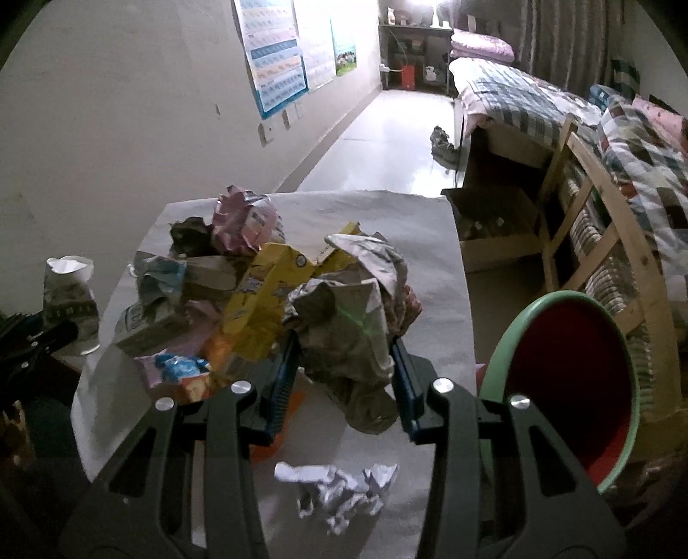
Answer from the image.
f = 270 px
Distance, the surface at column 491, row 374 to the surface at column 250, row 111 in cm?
96.9 cm
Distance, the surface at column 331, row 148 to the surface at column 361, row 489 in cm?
152.9 cm
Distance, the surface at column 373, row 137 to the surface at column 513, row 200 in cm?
103.0 cm
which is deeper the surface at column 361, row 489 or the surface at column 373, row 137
the surface at column 373, row 137
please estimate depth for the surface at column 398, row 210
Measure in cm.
36.6 cm
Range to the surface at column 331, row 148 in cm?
140.9 cm
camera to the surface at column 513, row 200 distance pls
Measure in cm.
70.0 cm
